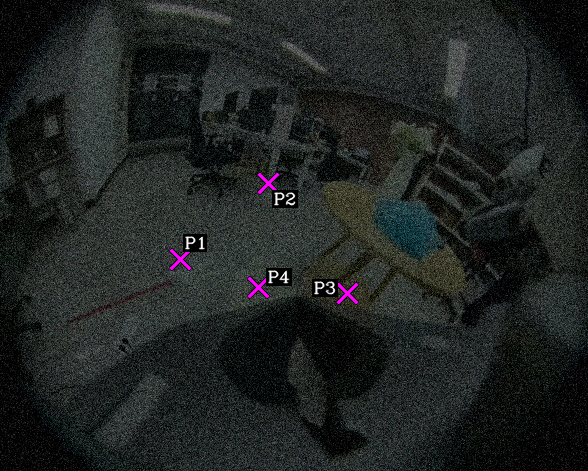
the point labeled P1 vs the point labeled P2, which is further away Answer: the point labeled P2
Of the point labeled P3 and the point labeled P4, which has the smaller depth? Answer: the point labeled P4
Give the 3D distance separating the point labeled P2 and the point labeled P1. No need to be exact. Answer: around 106 centimeters
